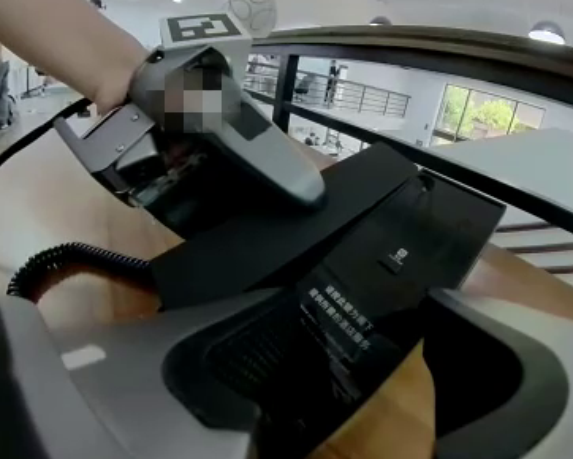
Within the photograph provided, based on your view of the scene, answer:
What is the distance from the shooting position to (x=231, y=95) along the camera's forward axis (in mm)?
143

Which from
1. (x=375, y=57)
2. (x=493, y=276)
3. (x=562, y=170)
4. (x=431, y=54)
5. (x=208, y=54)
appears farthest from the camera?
(x=562, y=170)

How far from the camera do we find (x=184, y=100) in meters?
0.139

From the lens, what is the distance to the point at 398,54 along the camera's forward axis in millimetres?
352

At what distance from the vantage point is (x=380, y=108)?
6.021m

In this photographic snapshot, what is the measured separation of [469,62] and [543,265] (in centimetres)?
186.8

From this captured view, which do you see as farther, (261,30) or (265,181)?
(261,30)

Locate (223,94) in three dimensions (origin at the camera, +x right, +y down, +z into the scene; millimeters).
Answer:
(-44, -83, 142)

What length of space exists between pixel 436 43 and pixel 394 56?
0.322 ft

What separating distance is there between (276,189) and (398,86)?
24.267 feet

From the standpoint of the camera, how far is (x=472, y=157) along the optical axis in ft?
4.629

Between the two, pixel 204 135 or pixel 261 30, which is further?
pixel 261 30

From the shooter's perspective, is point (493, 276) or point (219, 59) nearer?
point (219, 59)

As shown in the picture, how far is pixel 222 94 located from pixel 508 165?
1946mm

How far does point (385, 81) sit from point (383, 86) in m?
0.149

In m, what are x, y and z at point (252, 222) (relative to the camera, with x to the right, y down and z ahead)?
(-0.021, -0.004, 0.156)

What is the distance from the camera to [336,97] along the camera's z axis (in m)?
6.337

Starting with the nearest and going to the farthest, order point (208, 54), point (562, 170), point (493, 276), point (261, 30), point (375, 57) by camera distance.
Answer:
point (208, 54)
point (493, 276)
point (375, 57)
point (261, 30)
point (562, 170)

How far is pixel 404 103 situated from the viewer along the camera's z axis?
5.742 metres

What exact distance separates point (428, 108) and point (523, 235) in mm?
5950

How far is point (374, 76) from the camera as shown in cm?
555.7

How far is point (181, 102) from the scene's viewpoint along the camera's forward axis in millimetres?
139

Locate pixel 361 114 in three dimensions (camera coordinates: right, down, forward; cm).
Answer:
(208.3, -335.4, 623.1)
